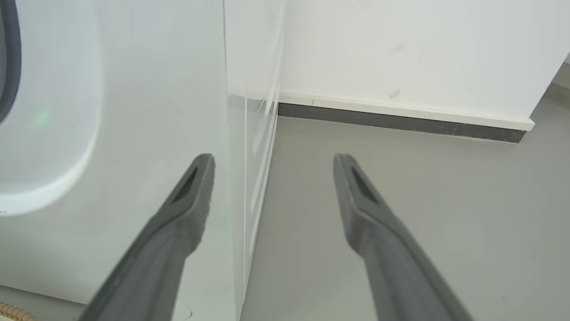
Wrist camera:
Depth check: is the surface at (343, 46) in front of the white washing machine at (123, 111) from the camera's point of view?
no

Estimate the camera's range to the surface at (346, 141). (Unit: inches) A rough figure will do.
32 inches

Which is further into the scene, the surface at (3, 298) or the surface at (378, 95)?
the surface at (378, 95)

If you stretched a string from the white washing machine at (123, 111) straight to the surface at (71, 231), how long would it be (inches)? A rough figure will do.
7 inches

